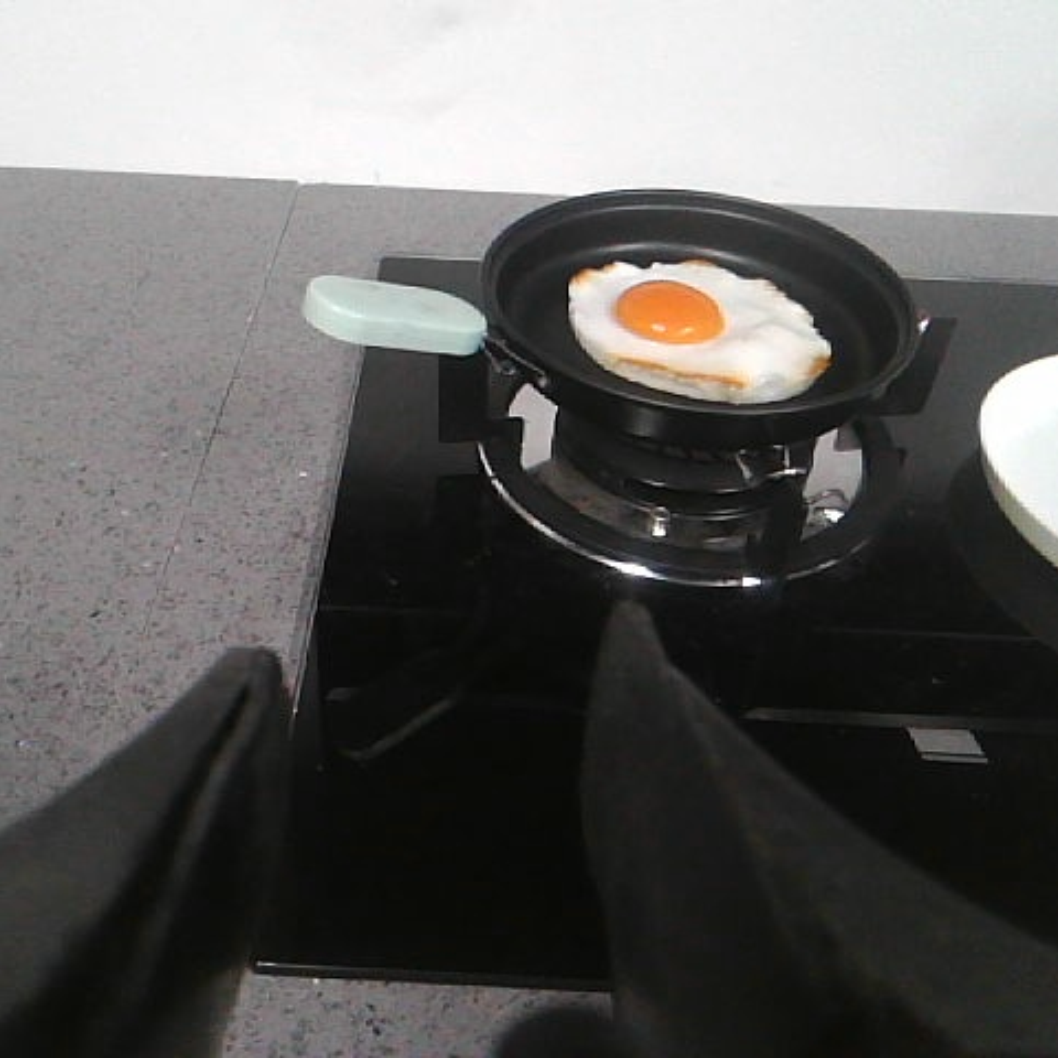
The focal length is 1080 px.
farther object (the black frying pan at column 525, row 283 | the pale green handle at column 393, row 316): The black frying pan
